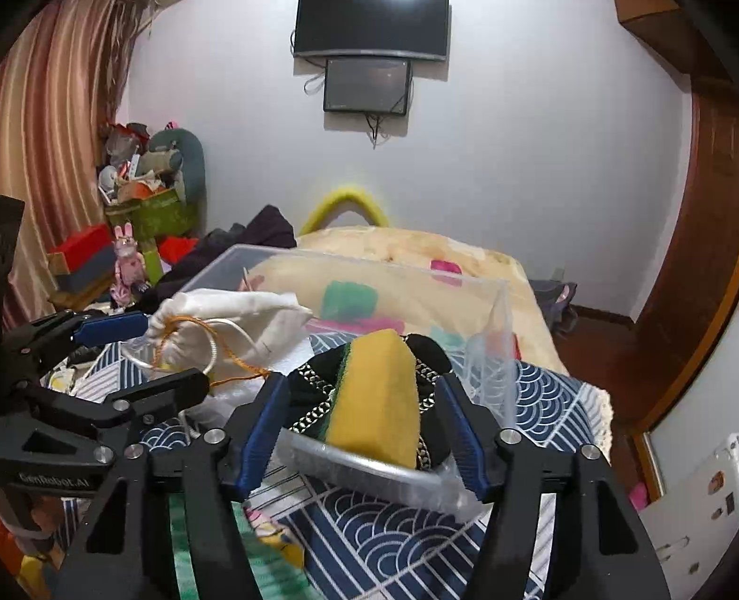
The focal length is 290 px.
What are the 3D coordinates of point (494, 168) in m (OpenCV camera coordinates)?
(0.614, -0.651, 1.239)

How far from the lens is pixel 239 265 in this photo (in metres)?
0.267

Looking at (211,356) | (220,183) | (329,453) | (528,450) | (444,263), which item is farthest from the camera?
(220,183)

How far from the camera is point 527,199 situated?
1.289 meters

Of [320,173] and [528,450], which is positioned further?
[320,173]

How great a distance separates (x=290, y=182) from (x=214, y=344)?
1.469 metres

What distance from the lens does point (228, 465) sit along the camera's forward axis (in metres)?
0.062

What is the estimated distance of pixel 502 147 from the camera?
117.4 centimetres

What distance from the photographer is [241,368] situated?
0.161 metres

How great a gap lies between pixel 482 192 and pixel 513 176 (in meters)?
0.189

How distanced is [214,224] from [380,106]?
1.199 m

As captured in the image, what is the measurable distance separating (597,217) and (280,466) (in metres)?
1.821

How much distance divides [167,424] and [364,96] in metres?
1.375

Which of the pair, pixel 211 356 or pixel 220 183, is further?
pixel 220 183

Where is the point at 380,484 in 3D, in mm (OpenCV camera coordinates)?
(6, 96, 131)

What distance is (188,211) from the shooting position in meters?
1.395

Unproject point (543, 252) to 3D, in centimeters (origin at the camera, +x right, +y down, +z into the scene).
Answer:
(98.2, -27.4, 142.3)

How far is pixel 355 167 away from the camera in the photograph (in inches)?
53.10

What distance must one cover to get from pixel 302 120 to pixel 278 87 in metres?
0.236

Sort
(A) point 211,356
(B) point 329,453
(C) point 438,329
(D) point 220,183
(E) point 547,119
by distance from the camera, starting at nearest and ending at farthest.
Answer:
1. (B) point 329,453
2. (A) point 211,356
3. (C) point 438,329
4. (E) point 547,119
5. (D) point 220,183

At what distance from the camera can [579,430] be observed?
176 mm

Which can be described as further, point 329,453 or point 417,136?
point 417,136

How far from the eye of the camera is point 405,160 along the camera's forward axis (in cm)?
129.6
